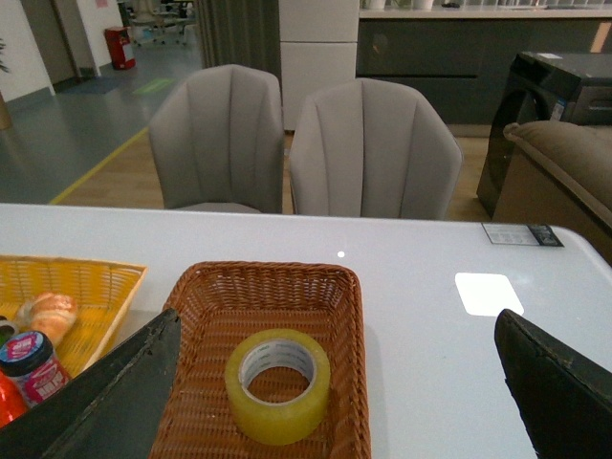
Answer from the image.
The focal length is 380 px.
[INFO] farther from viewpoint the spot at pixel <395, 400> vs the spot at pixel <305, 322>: The spot at pixel <305, 322>
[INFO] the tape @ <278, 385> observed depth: 455 mm
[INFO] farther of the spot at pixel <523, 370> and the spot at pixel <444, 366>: The spot at pixel <444, 366>
